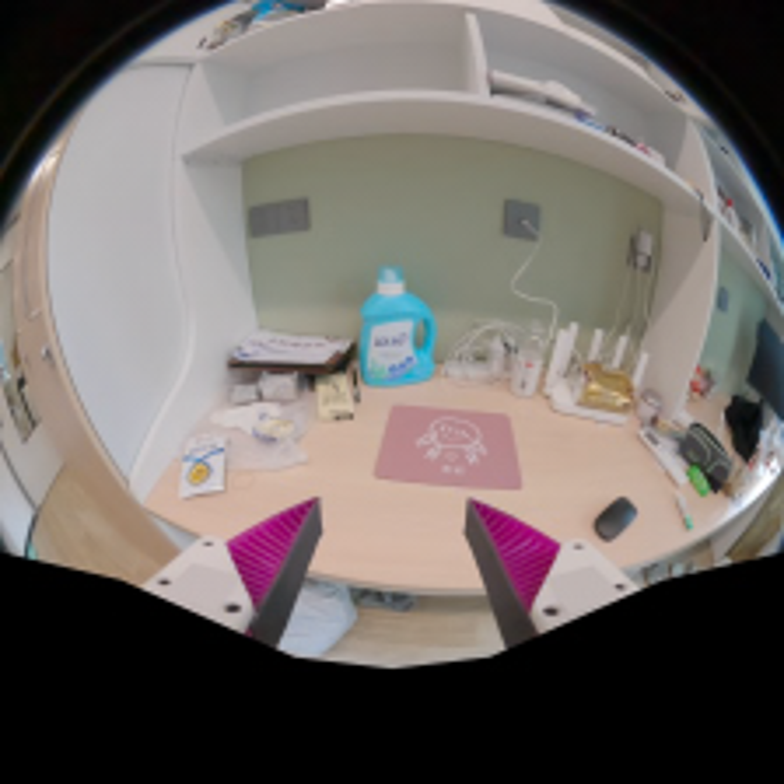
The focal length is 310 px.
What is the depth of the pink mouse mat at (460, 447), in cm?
60.4
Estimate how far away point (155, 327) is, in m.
0.446
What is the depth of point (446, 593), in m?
0.350
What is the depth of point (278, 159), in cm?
56.2
